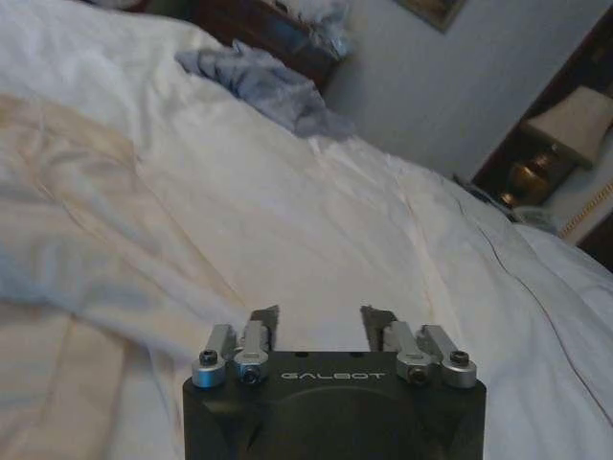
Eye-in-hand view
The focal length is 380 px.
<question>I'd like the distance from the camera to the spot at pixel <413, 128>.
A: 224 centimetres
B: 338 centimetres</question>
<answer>B</answer>
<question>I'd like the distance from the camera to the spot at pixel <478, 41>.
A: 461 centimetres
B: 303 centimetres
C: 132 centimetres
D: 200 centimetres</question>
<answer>B</answer>
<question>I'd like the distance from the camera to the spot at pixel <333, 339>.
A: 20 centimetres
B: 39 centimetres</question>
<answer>B</answer>
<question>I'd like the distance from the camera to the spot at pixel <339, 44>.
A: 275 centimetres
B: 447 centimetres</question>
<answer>A</answer>
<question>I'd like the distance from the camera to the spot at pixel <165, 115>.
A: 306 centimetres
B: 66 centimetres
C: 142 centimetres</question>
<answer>B</answer>
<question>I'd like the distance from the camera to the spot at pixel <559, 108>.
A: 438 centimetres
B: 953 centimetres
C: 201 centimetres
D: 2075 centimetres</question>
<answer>C</answer>
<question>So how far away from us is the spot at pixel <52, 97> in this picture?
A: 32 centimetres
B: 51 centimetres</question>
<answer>B</answer>
